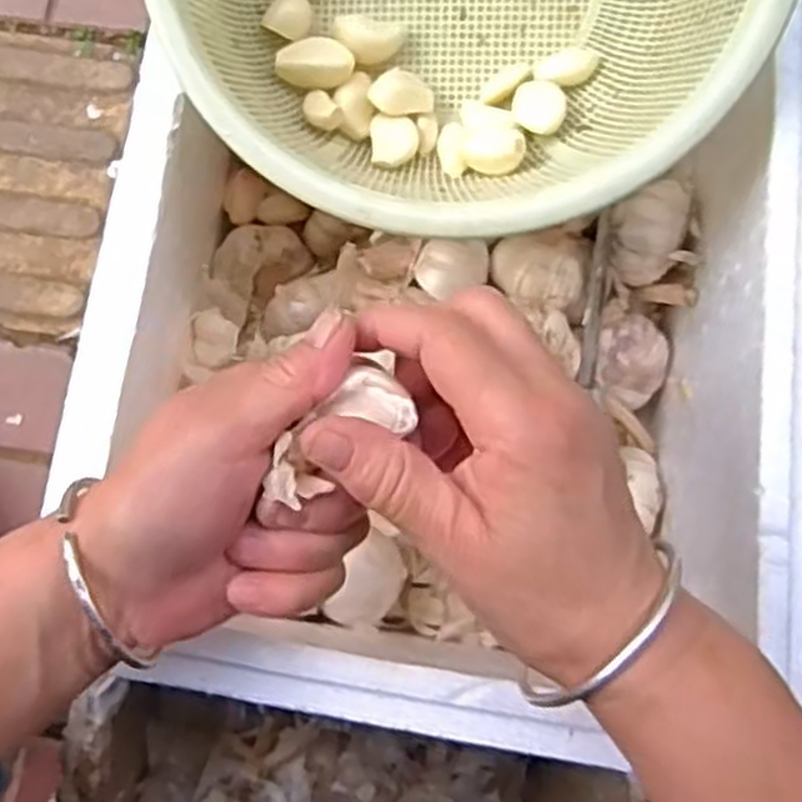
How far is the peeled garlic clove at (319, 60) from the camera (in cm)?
43.0
